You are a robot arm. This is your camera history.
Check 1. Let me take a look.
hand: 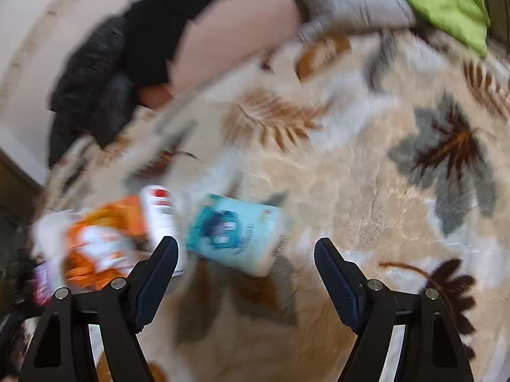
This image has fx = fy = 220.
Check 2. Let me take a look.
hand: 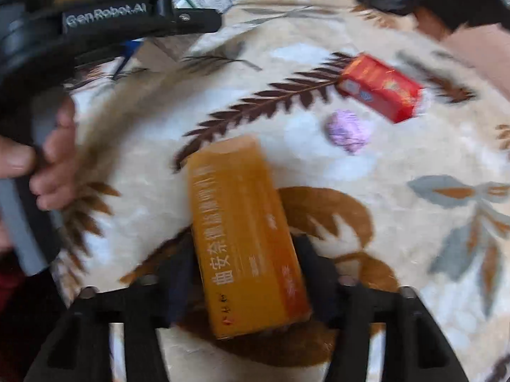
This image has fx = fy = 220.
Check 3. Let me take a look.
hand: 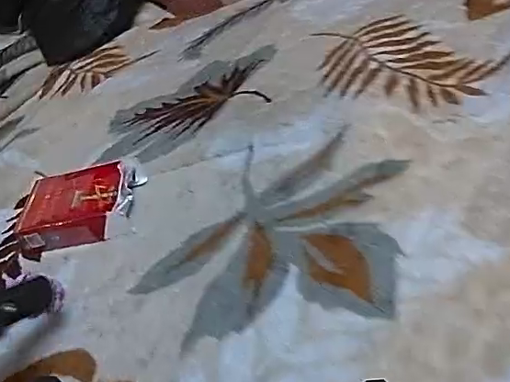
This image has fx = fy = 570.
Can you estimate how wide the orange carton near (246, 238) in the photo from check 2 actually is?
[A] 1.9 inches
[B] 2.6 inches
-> A
